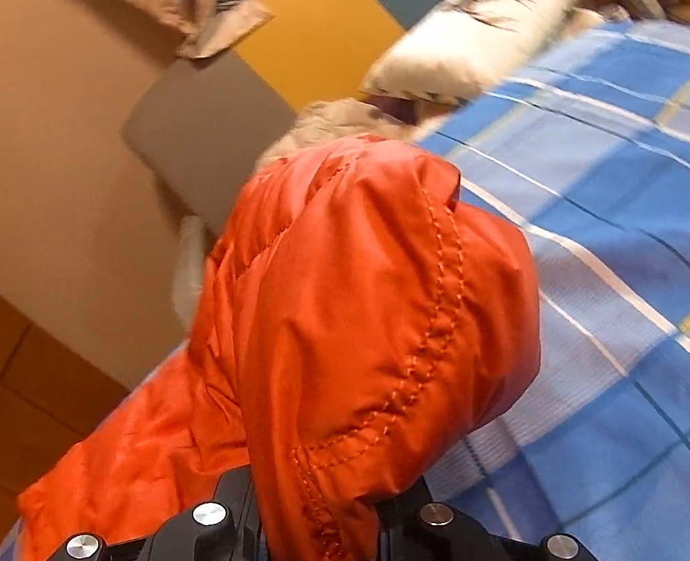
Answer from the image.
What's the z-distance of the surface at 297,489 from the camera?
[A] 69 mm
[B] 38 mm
A
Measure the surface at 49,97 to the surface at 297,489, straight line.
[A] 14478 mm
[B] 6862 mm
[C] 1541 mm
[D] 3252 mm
C
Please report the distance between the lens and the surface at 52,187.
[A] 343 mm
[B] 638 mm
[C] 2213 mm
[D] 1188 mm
D
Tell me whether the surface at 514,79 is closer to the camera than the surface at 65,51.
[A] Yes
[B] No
A
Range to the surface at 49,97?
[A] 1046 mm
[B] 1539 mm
A
